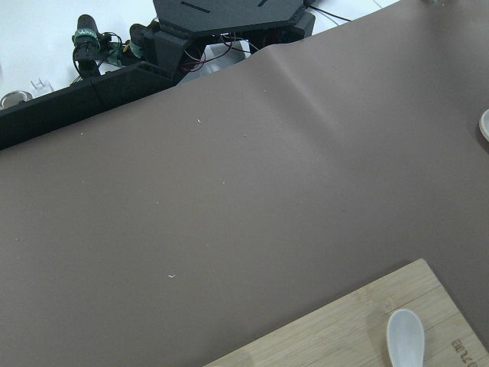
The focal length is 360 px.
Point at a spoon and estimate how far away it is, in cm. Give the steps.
Location: (405, 326)
Edge pixels: (386, 337), (424, 337)
Size in the image = 424 − 386 = 38 px
Actual size ≈ 3.7 cm
Distance from the camera = focal length × actual size ÷ size in the image = 360 × 3.7 ÷ 38 = 35.1 cm
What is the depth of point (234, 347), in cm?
36.7
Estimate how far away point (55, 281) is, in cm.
39.7
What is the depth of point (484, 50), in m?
0.579
